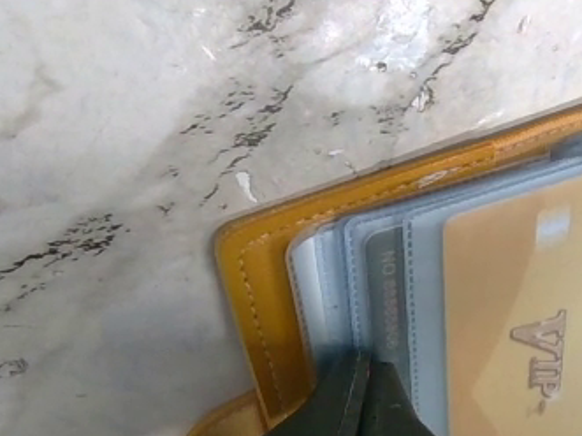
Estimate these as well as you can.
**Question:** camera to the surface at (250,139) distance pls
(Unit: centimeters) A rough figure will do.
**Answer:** 12 cm.

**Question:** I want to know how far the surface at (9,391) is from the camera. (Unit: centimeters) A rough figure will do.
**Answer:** 13 cm.

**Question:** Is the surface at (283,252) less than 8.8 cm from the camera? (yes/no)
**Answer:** No.

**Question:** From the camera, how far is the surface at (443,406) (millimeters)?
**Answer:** 157 mm.

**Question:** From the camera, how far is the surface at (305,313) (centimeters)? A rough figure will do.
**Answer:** 13 cm.

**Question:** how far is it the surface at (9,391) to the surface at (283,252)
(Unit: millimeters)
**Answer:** 54 mm.

